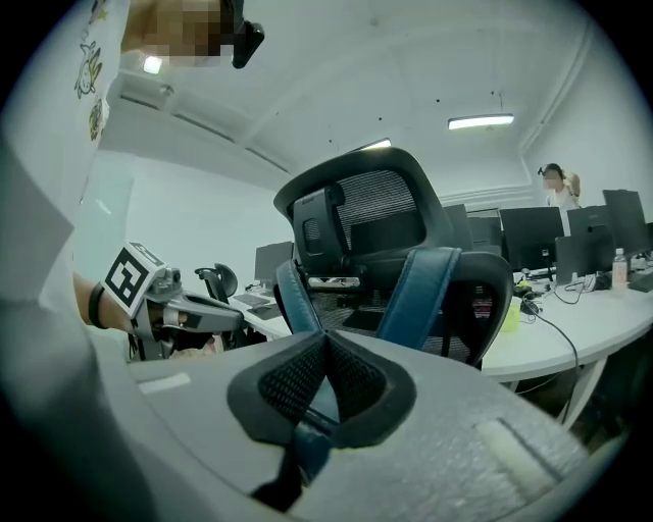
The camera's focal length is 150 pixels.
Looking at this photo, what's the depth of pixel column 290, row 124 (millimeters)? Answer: 2076
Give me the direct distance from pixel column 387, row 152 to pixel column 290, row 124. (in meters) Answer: 2.874
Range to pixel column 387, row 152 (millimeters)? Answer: 173
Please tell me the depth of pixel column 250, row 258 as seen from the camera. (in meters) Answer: 2.284
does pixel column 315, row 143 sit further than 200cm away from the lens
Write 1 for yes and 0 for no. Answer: 1
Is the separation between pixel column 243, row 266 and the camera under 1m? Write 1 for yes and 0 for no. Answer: 0
